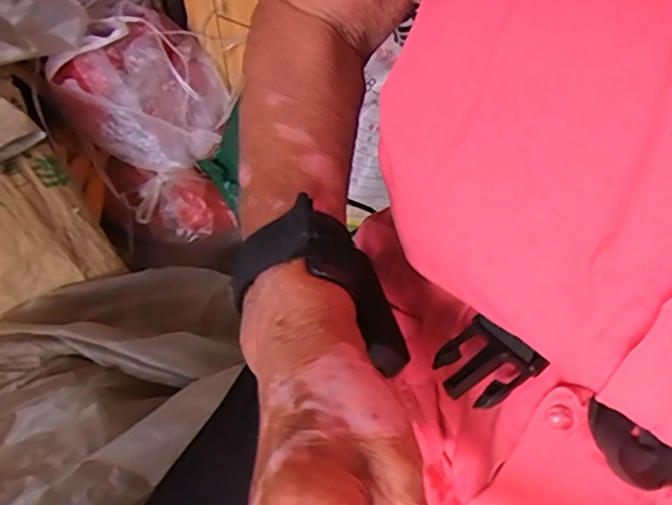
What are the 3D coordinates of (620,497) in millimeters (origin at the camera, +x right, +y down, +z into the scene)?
(113, 97, 237)

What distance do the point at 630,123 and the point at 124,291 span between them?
0.758 meters

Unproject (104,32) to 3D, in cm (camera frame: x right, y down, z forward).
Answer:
(-34.5, -32.9, 92.6)

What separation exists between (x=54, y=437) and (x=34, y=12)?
584mm

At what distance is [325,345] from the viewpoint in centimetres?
23.8

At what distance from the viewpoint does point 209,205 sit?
3.184 feet

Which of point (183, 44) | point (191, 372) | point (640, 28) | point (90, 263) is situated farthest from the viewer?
point (183, 44)

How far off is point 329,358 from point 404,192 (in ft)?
0.286

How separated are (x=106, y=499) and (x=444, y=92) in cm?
54.8

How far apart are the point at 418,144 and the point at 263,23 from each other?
12.5 cm

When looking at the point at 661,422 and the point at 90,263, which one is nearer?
the point at 661,422

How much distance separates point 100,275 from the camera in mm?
864

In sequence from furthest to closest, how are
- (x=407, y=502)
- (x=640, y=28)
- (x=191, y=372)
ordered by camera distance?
1. (x=191, y=372)
2. (x=407, y=502)
3. (x=640, y=28)

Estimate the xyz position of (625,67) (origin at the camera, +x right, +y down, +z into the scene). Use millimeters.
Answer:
(92, -59, 193)

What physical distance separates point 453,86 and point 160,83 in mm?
802

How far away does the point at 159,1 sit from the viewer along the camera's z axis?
103.7 cm

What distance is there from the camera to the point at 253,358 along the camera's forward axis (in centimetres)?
26.8

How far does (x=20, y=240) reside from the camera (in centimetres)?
80.9

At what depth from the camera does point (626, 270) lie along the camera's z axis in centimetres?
19.8

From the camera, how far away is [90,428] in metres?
0.681

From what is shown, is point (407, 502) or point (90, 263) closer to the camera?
point (407, 502)

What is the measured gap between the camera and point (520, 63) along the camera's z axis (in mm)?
224

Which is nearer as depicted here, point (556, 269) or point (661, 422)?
point (661, 422)
